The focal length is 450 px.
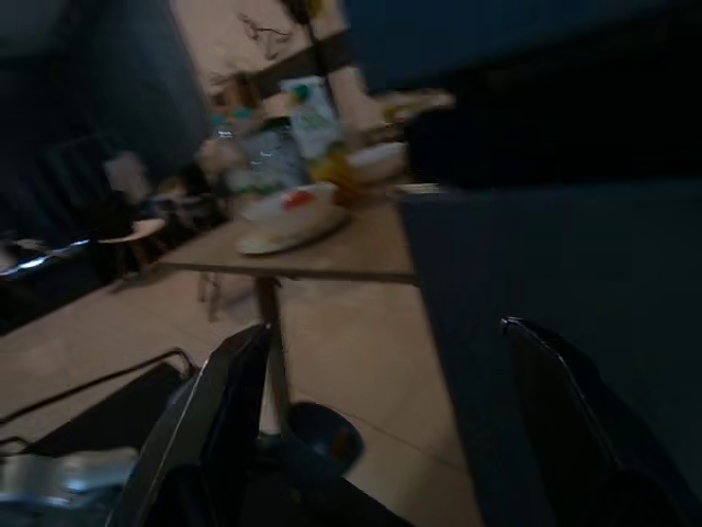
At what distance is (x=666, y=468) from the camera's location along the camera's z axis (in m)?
0.065

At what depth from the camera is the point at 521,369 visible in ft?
0.337

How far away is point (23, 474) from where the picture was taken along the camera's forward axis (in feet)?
1.029

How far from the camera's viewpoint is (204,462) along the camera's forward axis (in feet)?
0.217

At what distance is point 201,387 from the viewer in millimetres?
80

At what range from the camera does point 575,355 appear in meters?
0.088

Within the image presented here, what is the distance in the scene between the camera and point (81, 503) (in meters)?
0.319

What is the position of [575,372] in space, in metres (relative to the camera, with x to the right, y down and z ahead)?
(0.041, 0.021, 0.081)

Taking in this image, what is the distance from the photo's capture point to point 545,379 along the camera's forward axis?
0.088m

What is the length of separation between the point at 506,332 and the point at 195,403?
7.6cm

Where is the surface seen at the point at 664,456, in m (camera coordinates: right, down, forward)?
(0.047, 0.031, 0.068)

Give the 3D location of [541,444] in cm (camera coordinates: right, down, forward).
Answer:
(3.8, 3.8, 9.1)

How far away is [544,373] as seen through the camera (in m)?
0.089
